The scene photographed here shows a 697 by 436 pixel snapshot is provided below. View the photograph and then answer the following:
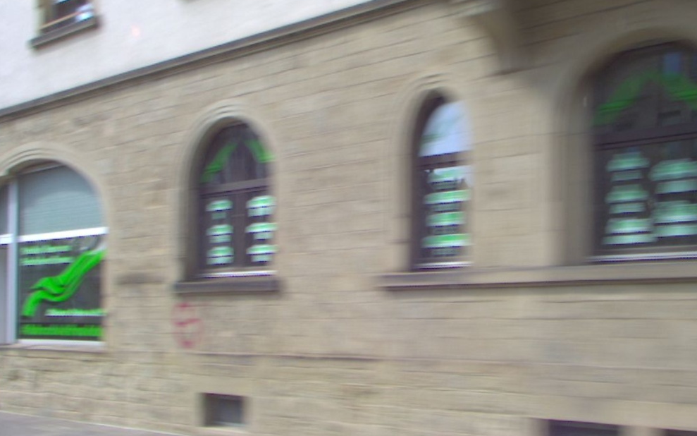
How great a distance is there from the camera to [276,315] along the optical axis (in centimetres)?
792

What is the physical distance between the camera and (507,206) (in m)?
6.41

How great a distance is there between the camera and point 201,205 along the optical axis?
915 cm

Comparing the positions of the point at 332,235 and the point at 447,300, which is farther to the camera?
the point at 332,235

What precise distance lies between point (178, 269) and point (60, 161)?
335 cm

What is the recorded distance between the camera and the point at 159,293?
9.11m

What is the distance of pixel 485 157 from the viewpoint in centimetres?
660

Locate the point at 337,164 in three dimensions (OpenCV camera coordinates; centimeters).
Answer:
(-12, -55, 764)

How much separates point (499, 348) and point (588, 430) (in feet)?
3.49

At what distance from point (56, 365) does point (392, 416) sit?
580 cm

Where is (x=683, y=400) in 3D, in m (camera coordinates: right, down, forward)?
(2.69, 1.39, 5.27)

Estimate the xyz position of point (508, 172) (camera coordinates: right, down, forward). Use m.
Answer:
(1.49, -0.40, 6.45)

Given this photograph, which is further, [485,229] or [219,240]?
[219,240]

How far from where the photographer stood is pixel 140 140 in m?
9.65

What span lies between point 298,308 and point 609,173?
5.32m

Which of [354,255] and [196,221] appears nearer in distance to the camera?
[354,255]

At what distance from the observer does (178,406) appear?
8.68 metres

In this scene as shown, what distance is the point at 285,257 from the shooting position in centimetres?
792

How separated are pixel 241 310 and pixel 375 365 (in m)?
2.01

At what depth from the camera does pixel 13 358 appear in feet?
35.7

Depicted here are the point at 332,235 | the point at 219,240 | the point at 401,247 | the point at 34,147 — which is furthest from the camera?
the point at 34,147

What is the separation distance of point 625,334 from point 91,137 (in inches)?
308

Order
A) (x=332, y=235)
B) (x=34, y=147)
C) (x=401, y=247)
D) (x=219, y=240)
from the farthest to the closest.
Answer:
(x=34, y=147) > (x=219, y=240) > (x=332, y=235) > (x=401, y=247)
